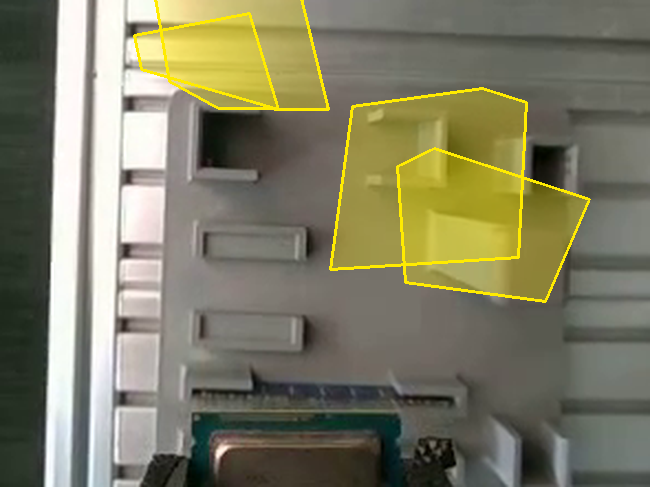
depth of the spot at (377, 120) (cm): 45
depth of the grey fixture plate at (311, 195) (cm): 47
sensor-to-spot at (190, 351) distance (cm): 47
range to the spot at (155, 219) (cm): 47
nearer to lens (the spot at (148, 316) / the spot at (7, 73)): spot at (148, 316)
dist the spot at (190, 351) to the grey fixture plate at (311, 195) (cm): 11
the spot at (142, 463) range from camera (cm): 48
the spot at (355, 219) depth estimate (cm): 48
